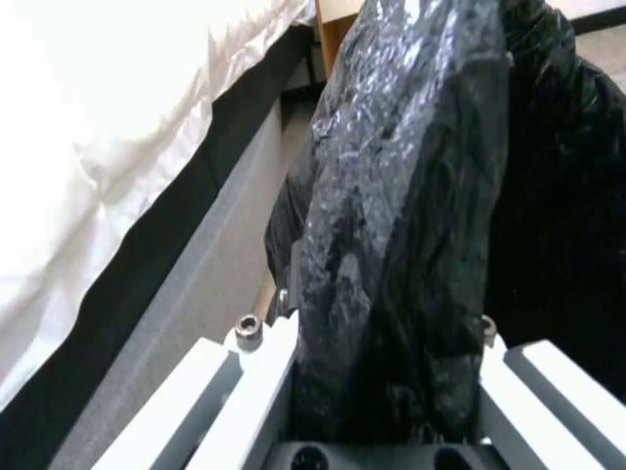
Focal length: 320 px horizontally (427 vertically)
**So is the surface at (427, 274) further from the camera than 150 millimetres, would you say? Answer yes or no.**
no

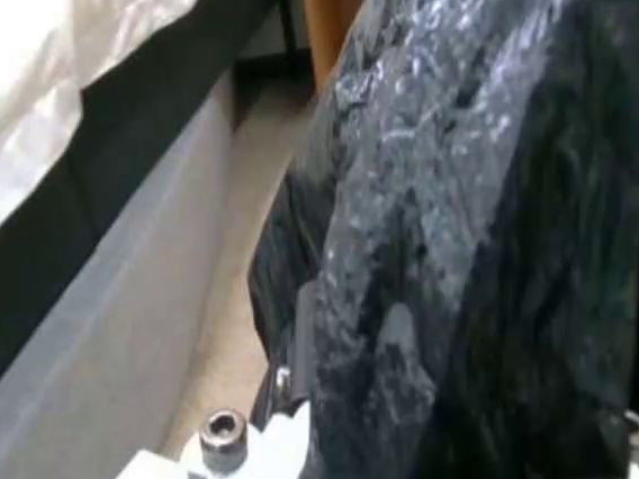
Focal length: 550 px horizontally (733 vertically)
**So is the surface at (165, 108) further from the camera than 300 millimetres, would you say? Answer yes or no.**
yes

